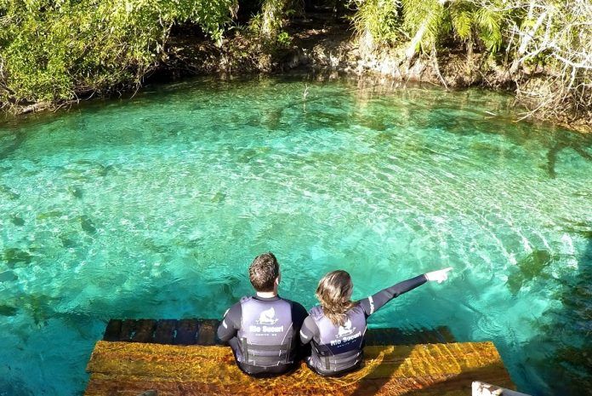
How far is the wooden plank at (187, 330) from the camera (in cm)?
526.6
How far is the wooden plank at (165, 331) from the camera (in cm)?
528.1
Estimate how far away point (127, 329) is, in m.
5.328
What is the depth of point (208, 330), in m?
5.270
